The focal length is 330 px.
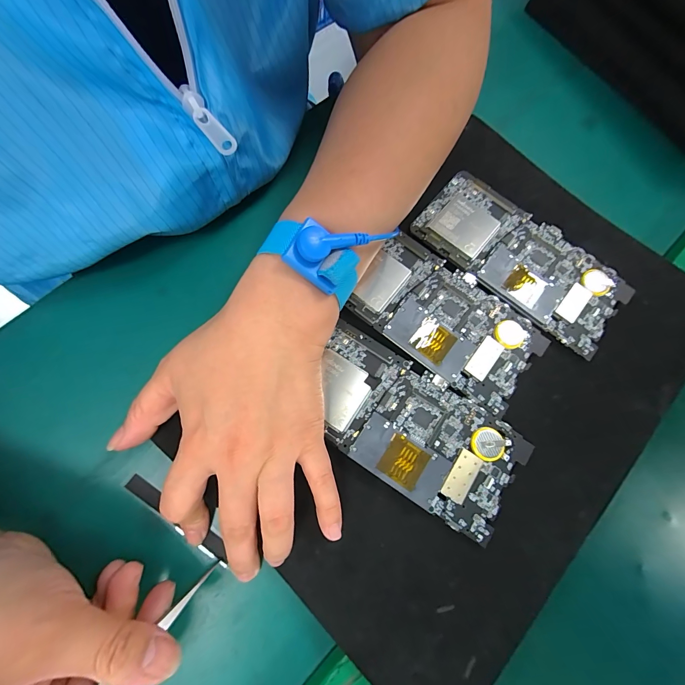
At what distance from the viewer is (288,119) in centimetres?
23.4

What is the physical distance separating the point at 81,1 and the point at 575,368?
1.021 feet

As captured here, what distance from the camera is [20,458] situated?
0.672 ft

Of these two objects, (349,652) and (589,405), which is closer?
(349,652)

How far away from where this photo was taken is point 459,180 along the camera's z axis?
0.857ft

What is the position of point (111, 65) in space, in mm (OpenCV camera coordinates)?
(-94, -112, 135)

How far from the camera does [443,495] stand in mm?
201

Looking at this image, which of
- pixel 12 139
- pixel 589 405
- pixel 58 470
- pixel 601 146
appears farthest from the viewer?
pixel 601 146

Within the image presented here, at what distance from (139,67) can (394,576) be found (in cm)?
28.2

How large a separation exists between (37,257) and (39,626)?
0.593 feet

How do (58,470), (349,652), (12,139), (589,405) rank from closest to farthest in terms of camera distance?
(12,139) < (349,652) < (58,470) < (589,405)

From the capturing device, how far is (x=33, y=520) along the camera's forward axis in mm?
194

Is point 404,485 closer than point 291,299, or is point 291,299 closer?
point 291,299

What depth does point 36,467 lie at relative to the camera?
0.20m

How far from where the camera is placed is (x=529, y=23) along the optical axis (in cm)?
31.4

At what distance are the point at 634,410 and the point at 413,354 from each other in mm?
152

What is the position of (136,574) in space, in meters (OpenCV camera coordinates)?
(-0.112, 0.126, 0.179)

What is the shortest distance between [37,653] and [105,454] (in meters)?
0.10

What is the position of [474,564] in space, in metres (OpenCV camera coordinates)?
(0.077, 0.130, 0.195)

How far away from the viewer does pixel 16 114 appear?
0.15 metres

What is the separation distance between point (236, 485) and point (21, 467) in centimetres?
14.5

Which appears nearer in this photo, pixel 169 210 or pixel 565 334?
pixel 169 210

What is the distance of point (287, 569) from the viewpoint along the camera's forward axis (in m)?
0.20
